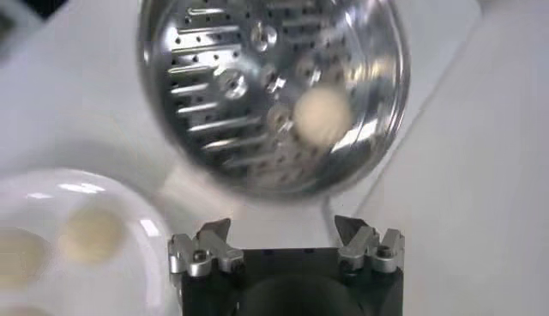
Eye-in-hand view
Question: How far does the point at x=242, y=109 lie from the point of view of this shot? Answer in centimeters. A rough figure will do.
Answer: That's 34 centimeters.

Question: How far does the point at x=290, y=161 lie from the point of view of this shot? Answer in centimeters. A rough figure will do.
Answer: That's 36 centimeters.

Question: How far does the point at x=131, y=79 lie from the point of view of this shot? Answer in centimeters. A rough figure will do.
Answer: That's 44 centimeters.

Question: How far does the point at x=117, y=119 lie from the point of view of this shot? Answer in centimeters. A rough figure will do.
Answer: That's 43 centimeters.

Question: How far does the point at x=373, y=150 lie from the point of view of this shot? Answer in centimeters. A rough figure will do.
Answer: That's 32 centimeters.

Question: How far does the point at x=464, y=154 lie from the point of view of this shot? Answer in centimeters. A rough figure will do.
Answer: That's 63 centimeters.

